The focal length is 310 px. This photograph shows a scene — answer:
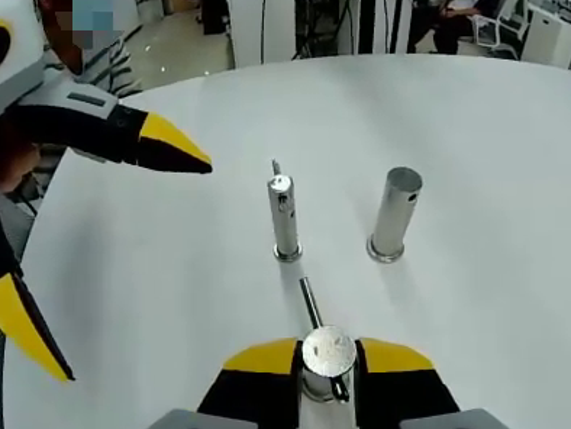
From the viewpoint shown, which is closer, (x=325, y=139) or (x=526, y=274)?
(x=526, y=274)

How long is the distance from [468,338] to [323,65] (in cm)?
39.2

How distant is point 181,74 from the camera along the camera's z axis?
2.224 m

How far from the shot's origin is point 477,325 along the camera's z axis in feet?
0.510

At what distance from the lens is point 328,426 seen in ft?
0.429

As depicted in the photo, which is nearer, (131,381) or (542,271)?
(131,381)

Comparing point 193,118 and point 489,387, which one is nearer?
point 489,387

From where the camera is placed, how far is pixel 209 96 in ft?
1.198

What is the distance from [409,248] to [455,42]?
7.472ft

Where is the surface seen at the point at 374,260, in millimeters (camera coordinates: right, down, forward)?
(59, 31, 196)

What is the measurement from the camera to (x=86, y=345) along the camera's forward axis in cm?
16.4

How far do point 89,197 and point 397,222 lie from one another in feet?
0.905

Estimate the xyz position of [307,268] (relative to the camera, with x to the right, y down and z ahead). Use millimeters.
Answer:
(14, 35, 196)

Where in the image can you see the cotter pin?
[306, 302]

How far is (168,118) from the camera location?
0.340 meters

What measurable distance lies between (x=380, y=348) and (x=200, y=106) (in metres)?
0.338

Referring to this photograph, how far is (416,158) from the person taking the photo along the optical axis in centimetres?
26.1

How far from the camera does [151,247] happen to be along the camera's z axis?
21.6 cm
